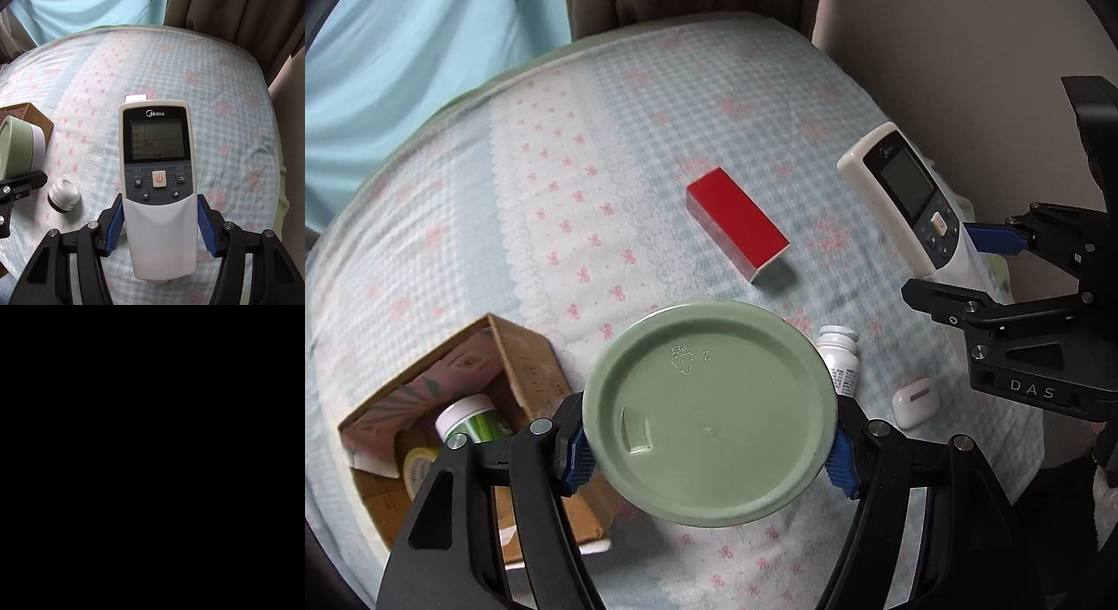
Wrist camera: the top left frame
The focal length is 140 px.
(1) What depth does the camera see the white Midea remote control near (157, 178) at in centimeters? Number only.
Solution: 10
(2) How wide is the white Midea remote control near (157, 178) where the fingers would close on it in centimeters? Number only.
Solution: 5
